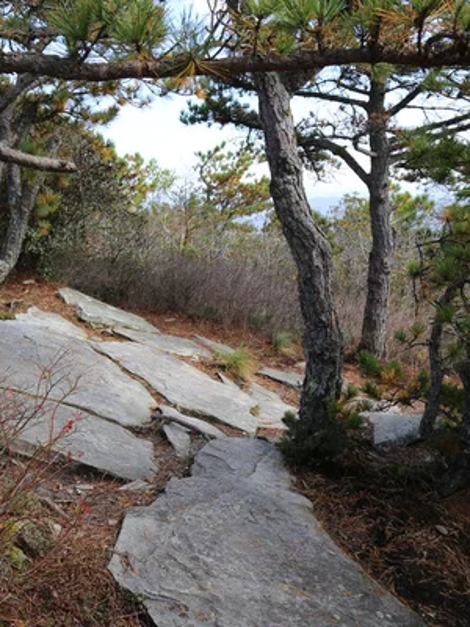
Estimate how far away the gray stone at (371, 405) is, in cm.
351.2
